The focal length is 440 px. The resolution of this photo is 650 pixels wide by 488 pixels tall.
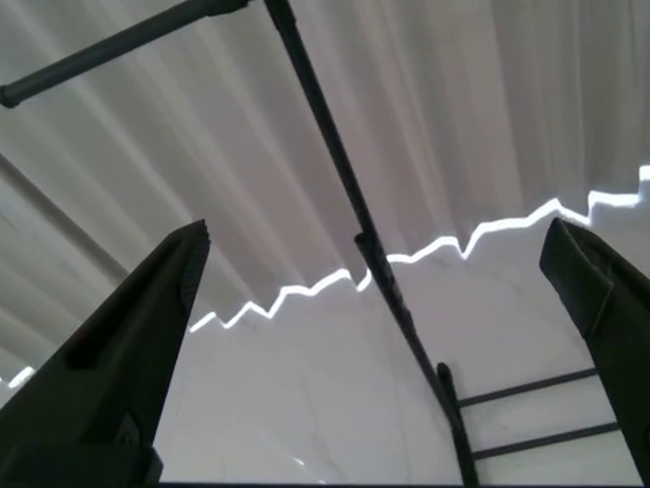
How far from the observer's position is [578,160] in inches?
53.23

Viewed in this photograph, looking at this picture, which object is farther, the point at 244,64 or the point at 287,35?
the point at 244,64

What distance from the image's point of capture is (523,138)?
4.274 ft

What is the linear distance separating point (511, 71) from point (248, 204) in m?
0.833

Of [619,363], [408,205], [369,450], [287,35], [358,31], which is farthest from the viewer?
[408,205]

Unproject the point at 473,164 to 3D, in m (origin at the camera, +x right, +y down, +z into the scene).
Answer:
(0.459, -0.246, 1.358)

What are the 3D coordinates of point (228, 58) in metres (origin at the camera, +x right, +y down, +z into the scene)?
(-0.230, -0.440, 1.059)

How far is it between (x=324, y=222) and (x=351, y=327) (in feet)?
1.194

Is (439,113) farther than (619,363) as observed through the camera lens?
Yes

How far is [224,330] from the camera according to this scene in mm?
1672

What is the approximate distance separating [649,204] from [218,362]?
1540 mm

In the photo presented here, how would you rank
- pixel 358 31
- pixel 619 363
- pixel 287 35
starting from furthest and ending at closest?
pixel 358 31 → pixel 287 35 → pixel 619 363

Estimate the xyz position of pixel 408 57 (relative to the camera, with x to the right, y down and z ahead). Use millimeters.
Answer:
(205, -460, 1084)

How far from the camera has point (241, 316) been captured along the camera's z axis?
1.682 m

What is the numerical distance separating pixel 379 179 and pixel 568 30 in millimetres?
619

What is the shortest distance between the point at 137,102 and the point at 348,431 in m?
1.055

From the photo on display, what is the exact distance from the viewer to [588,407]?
1.079m

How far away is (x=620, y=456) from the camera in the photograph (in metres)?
0.985

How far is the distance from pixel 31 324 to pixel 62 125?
0.904 meters

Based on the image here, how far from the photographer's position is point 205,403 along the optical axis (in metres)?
1.503

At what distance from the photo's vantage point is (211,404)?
149.1 centimetres

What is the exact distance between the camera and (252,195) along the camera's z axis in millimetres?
1366
